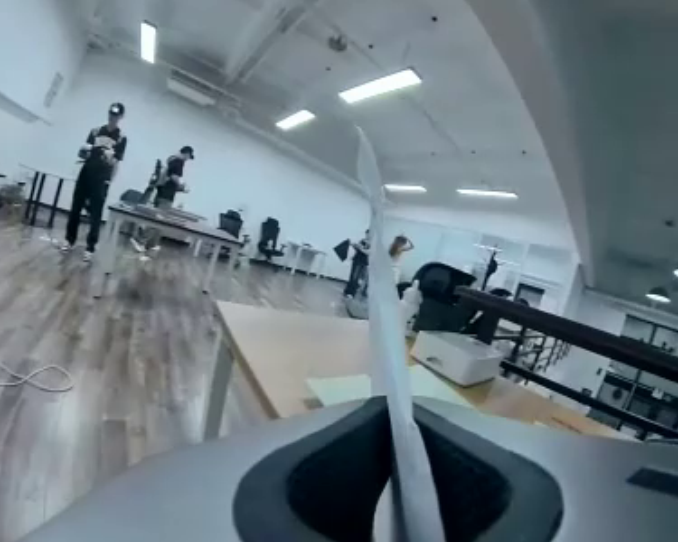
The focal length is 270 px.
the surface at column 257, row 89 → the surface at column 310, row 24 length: 2.19 meters
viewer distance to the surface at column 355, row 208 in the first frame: 6.37 meters
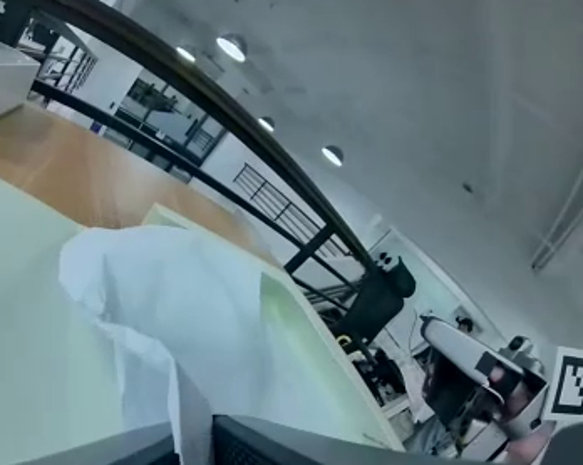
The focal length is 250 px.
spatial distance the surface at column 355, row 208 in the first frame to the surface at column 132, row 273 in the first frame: 4.71 meters
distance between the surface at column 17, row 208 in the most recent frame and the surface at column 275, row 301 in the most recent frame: 0.29 meters
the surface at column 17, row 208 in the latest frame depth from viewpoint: 0.12 meters
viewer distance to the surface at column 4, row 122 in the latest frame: 0.21 meters
